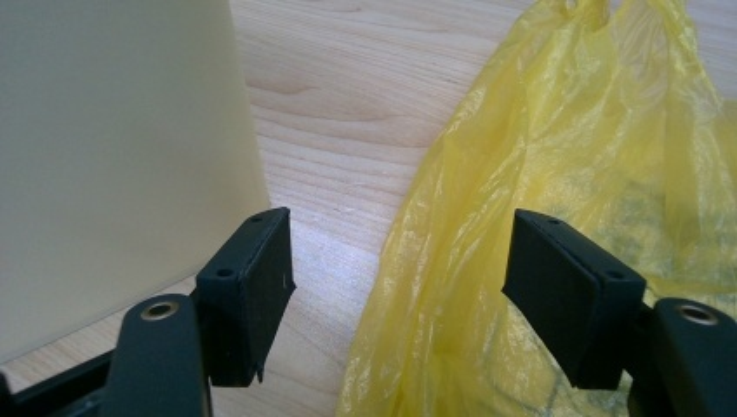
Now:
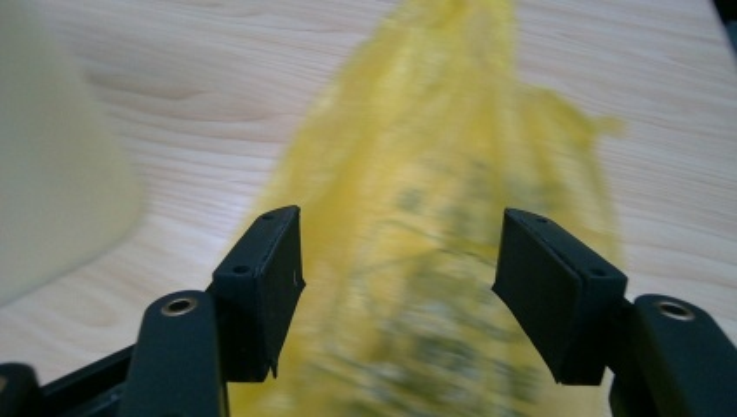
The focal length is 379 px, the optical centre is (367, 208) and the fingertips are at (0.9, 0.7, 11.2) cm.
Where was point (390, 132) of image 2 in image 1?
[536, 142]
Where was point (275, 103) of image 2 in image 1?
[390, 103]
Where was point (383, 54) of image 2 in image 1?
[518, 56]
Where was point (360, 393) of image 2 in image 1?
out of view
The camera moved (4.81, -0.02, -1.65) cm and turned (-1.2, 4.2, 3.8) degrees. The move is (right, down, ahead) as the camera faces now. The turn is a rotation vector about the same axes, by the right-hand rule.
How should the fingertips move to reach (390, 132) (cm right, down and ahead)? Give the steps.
In image 1: (536, 142)
Lens distortion: small
With the camera's turn undone = (536, 142) rotated by (1.2, -4.2, -3.8) degrees = (499, 126)
Shift in x = 499 − 390 = 109 px
Pixels from centre = 499 − 367 = 132 px
Depth = (focal length × move right − pixels from centre × move ahead) / shift = (379 × 4.81 − 132 × (-1.65)) / 109 = (1822.99 − (-217.8)) / 109 = 2040.79 / 109 = 18.7 cm
Right of the camera = (x − centre x) × depth / focal length = (390 − 367) × 18.7 / 379 = 1.1 cm
Down from the camera = (y − centre y) × depth / focal length = (132 − 208) × 18.7 / 379 = -3.7 cm
From the fingertips = (right, down, depth) − fingertips = (1.1, -3.7, 18.7) − (0.9, 0.7, 11.2) = (0.2, -4.4, 7.5) cm
Between the fingers? no
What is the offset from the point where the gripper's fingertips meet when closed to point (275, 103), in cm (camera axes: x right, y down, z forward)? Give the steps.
In image 1: (390, 103)
Lens distortion: small
With the camera's turn undone = (390, 103) rotated by (1.2, -4.2, -3.8) degrees = (355, 94)
Shift in x = 355 − 275 = 80 px
Pixels from centre = 355 − 367 = -12 px
Depth = (focal length × move right − pixels from centre × move ahead) / shift = (379 × 4.81 − (-12) × (-1.65)) / 80 = (1822.99 − 19.8) / 80 = 1803.19 / 80 = 22.5 cm
Right of the camera = (x − centre x) × depth / focal length = (275 − 367) × 22.5 / 379 = -5.5 cm
Down from the camera = (y − centre y) × depth / focal length = (103 − 208) × 22.5 / 379 = -6.2 cm
From the fingertips = (right, down, depth) − fingertips = (-5.5, -6.2, 22.5) − (0.9, 0.7, 11.2) = (-6.4, -6.9, 11.3) cm
Between the fingers? no
